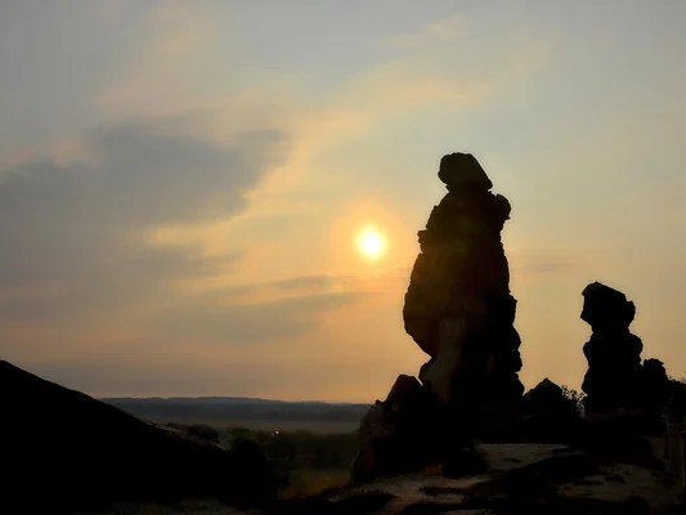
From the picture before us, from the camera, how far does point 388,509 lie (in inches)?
1057

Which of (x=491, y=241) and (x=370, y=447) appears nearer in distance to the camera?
(x=370, y=447)

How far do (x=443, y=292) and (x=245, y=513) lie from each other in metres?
23.6

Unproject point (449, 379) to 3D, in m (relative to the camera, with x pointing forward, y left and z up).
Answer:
(44.94, -5.32, -6.05)

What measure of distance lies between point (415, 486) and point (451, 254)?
60.6ft

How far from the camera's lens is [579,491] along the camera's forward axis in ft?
91.3

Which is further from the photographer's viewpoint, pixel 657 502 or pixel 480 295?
pixel 480 295

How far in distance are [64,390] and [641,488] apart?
57.3 feet

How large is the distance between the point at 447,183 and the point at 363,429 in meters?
15.3

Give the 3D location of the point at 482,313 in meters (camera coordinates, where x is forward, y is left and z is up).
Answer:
(46.09, -7.10, -2.86)

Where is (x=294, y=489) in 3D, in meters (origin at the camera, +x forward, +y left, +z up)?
(45.49, 2.45, -11.66)

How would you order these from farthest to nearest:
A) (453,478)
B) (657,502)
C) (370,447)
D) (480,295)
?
1. (480,295)
2. (370,447)
3. (453,478)
4. (657,502)

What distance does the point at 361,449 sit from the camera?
3846cm

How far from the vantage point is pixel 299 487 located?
47459 millimetres

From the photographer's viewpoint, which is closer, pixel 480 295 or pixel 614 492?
pixel 614 492

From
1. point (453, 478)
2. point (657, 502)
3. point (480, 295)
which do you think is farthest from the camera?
point (480, 295)

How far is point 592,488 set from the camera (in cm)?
2806

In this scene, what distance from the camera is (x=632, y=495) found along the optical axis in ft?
89.0

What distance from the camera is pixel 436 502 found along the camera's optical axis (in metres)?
27.0

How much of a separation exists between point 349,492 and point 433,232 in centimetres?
2065

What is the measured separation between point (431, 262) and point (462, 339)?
15.7 feet

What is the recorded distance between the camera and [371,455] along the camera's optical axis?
1472 inches
